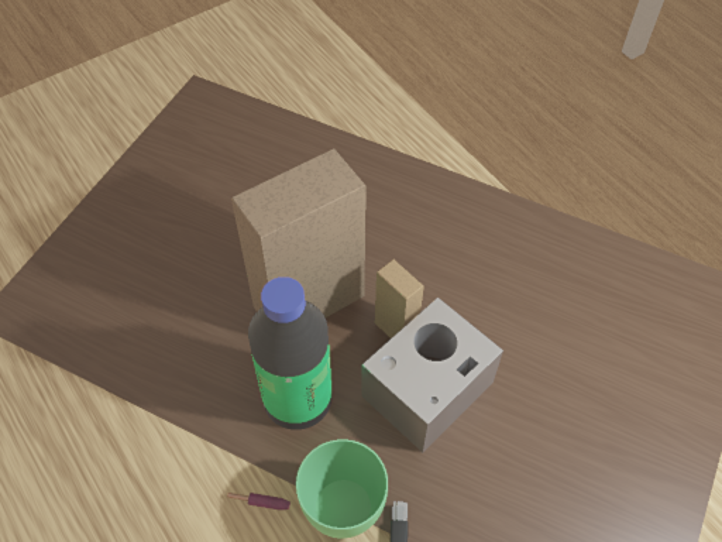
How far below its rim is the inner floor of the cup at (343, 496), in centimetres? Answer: 6
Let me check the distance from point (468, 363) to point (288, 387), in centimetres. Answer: 15
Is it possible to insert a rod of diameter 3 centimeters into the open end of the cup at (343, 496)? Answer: yes
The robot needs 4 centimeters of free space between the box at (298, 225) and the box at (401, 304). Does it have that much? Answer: no
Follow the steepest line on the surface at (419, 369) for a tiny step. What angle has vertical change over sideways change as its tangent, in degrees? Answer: 0
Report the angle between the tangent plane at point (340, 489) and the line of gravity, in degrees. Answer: 89
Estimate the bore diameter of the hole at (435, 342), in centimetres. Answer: 4
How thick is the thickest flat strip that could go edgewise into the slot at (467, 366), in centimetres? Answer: 1
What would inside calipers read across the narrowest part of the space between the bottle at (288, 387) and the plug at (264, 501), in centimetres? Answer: 6
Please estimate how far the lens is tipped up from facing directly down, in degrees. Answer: 34
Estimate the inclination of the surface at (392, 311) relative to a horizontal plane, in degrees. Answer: 90
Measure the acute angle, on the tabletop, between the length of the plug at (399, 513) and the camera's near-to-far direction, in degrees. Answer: 4
